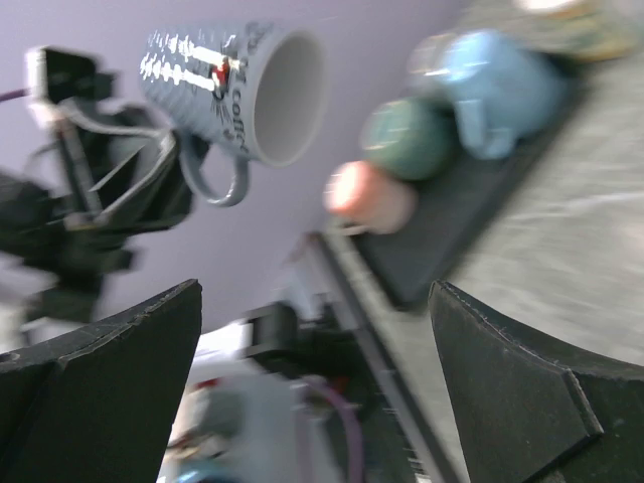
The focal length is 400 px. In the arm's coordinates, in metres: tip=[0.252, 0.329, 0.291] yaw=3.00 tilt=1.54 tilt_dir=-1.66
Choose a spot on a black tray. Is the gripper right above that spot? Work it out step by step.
Black tray: pixel (461, 200)
Going straight down, the gripper lands at: (640, 404)
Offset right in the picture: about -0.094 m
Offset up in the picture: about 0.257 m
Picture right, in the arm's axes = (cos(yaw), sin(yaw)) = (cos(3.00), sin(3.00)) = (-0.990, 0.141)
Picture up, in the arm's axes = (-sin(yaw), cos(yaw)) = (-0.141, -0.990)
Move = offset right * picture right + offset up * picture up = -0.094 * (-0.990, 0.141) + 0.257 * (-0.141, -0.990) = (0.057, -0.268) m
New position = tip + move = (0.252, 0.329) + (0.057, -0.268) = (0.309, 0.061) m
Distance to move = sqrt(0.057^2 + (-0.268)^2) = 0.274 m
Lined up (within 0.02 m)? 0.274 >= 0.02, so no
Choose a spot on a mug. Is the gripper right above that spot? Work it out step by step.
Mug: pixel (504, 90)
Going straight down, the gripper lands at: (640, 404)
Offset right in the picture: about 0.024 m (measured parallel to the ground, though from here the point appears left of the landing spot)
Offset up in the picture: about 0.287 m
Picture right, in the arm's axes = (cos(yaw), sin(yaw)) = (cos(3.00), sin(3.00)) = (-0.990, 0.141)
Picture up, in the arm's axes = (-sin(yaw), cos(yaw)) = (-0.141, -0.990)
Move = offset right * picture right + offset up * picture up = 0.024 * (-0.990, 0.141) + 0.287 * (-0.141, -0.990) = (-0.064, -0.281) m
New position = tip + move = (0.252, 0.329) + (-0.064, -0.281) = (0.188, 0.048) m
Distance to move = sqrt((-0.064)^2 + (-0.281)^2) = 0.288 m
Lined up (within 0.02 m)? 0.288 >= 0.02, so no
